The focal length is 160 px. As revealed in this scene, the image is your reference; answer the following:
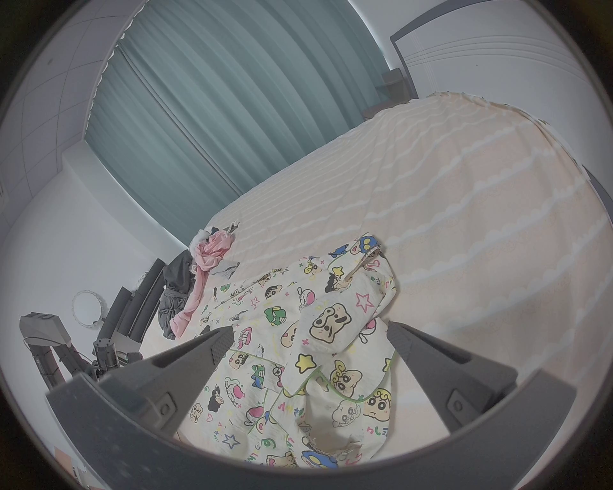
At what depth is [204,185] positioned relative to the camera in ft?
5.184

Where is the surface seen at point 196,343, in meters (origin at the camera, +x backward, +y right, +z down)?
(-0.060, -0.050, 0.045)

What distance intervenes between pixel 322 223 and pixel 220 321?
37.2cm

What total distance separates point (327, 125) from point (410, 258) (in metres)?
1.331

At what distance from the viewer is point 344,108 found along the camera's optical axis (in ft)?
3.464

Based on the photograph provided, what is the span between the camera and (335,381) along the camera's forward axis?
14.7 cm

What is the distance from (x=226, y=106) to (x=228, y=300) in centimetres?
148.5

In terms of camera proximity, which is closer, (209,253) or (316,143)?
(209,253)

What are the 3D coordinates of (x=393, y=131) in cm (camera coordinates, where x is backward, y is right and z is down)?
(-41.9, 27.4, -35.7)

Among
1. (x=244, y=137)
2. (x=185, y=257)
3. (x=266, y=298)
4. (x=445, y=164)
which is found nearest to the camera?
(x=445, y=164)

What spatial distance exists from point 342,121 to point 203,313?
149.2cm

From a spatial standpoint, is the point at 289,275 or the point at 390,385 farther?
the point at 289,275

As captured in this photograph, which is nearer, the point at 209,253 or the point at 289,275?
the point at 289,275

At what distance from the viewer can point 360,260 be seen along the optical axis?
0.254 meters

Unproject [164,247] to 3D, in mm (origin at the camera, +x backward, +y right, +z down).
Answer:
(-2052, -2172, 36)

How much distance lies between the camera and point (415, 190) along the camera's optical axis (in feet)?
0.914

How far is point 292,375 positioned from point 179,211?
97.94 inches

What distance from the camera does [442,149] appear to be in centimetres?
23.6

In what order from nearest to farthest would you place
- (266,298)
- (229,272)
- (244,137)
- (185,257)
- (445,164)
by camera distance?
(445,164) < (266,298) < (229,272) < (185,257) < (244,137)

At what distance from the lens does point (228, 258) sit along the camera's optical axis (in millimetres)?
634

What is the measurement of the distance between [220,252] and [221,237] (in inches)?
2.66

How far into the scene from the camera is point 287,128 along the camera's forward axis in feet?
3.827

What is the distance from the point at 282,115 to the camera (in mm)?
1088
